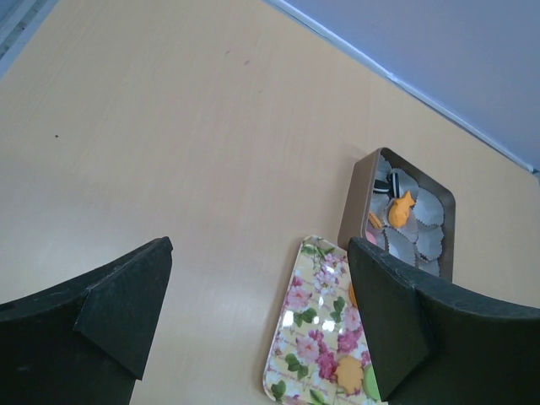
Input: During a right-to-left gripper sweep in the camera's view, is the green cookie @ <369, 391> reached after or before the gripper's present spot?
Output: before
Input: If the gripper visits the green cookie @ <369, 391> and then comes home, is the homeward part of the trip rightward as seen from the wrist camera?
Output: no
